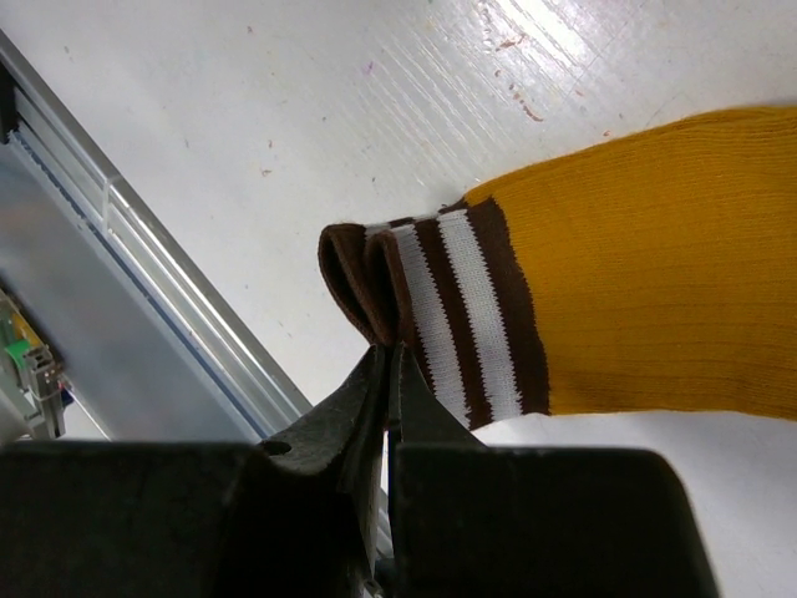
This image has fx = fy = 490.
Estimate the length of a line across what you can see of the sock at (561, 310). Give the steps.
Real span: about 7.8 cm
Edges: (557, 158), (564, 412)
Apparent span = sqrt((564 - 557)^2 + (412 - 158)^2) = 254 px
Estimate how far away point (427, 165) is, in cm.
16.6
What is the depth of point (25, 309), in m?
0.63
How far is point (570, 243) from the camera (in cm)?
13.5
